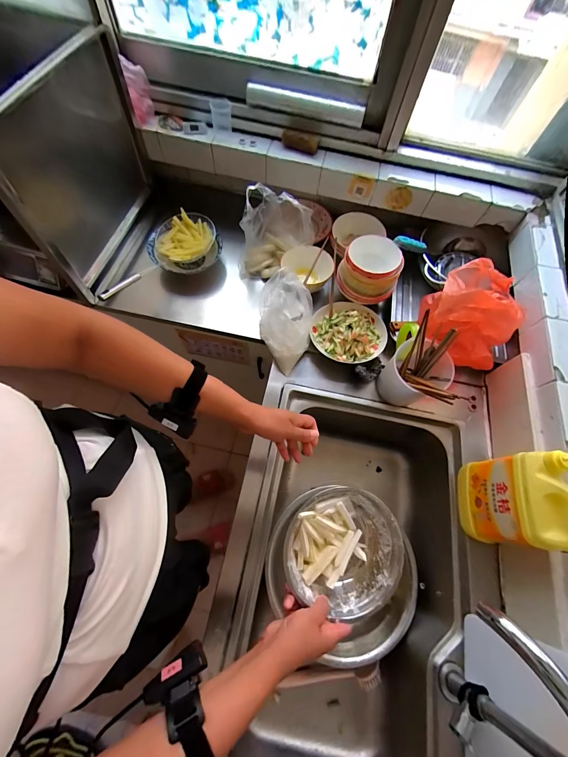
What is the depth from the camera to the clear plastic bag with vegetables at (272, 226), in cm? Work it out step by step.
Edge pixels: (264, 185), (265, 280)
Physical size parallel to the image plane ≈ 25.9 cm
Size in pixels = √((265 − 264)² + (280 − 185)²) = 95 px
Focal length ≈ 300 px
Distance from the camera = focal length × physical size / size in pixels = 300 × 25.9 / 95 = 81.8 cm
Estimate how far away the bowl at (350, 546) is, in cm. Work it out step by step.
Edge pixels: (343, 486), (343, 621)
Physical size parallel to the image plane ≈ 21.4 cm
Size in pixels = 621 − 486 = 135 px
Distance from the camera = focal length × physical size / size in pixels = 300 × 21.4 / 135 = 47.6 cm
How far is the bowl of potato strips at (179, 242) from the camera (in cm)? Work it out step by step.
Edge pixels: (148, 249), (221, 249)
Physical size parallel to the image plane ≈ 21.6 cm
Size in pixels = 221 − 148 = 73 px
Distance from the camera = focal length × physical size / size in pixels = 300 × 21.6 / 73 = 88.8 cm
